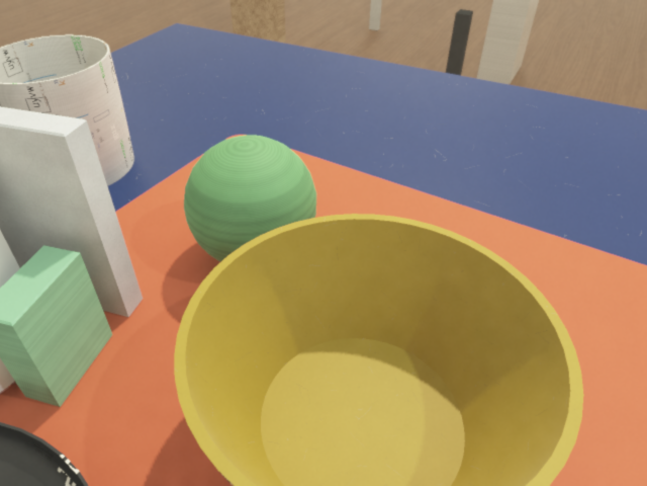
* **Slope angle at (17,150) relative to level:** 90°
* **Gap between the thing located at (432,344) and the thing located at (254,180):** 2.2 centimetres
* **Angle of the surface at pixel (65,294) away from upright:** 0°
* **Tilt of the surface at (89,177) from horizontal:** 90°
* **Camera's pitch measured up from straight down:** 49°
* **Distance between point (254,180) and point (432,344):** 11.2 centimetres
